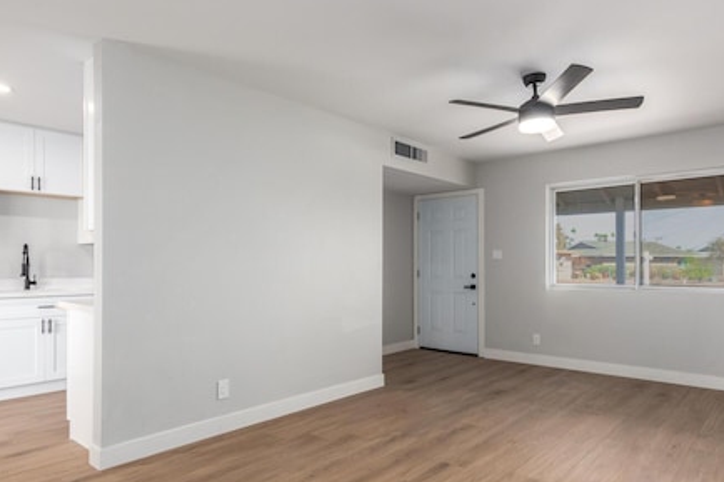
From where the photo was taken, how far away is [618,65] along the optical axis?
3.36 metres

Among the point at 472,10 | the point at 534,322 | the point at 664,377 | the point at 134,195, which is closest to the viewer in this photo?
the point at 472,10

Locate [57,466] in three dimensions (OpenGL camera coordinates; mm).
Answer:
(-1843, -1369, -2973)

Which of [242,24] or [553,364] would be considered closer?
[242,24]

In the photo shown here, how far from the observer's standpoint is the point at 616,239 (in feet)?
18.0

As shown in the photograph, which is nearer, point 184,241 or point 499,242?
point 184,241

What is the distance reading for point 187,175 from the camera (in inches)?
136

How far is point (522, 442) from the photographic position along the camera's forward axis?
10.9 ft

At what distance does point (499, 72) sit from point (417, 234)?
386cm

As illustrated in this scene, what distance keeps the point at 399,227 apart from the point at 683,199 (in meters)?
3.41

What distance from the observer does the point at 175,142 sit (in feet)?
11.2

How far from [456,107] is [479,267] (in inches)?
106

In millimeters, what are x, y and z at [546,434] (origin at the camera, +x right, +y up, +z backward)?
(1333, -1400, -3501)

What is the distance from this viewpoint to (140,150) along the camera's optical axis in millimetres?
3226

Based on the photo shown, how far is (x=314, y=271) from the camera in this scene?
4311 millimetres

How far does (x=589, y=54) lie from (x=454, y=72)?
87 cm

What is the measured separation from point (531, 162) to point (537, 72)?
2.74 metres

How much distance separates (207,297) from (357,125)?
7.29 ft

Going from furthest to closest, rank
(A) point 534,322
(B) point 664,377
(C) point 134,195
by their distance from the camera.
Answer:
(A) point 534,322, (B) point 664,377, (C) point 134,195

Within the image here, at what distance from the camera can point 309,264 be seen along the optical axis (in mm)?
4271

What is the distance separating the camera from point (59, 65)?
346cm

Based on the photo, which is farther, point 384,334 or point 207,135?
point 384,334

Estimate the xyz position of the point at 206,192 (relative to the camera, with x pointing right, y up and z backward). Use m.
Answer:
(-1.10, 0.34, -3.56)
